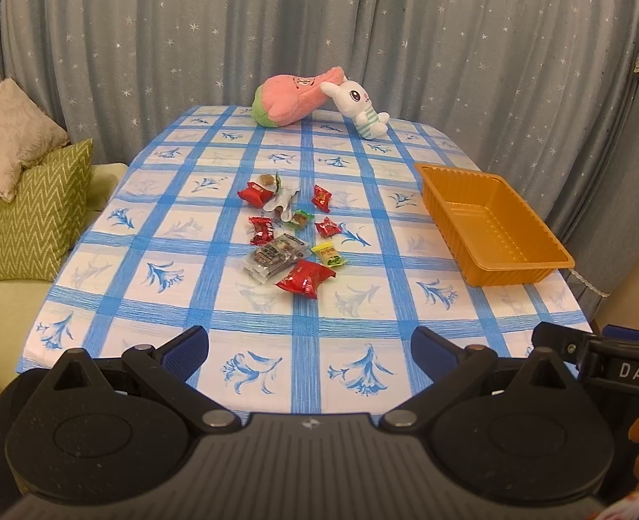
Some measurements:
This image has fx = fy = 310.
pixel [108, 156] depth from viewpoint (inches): 39
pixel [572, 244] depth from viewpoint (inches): 44
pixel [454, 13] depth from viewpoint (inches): 27
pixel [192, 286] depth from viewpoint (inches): 14
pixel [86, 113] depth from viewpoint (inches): 32
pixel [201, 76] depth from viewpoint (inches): 32
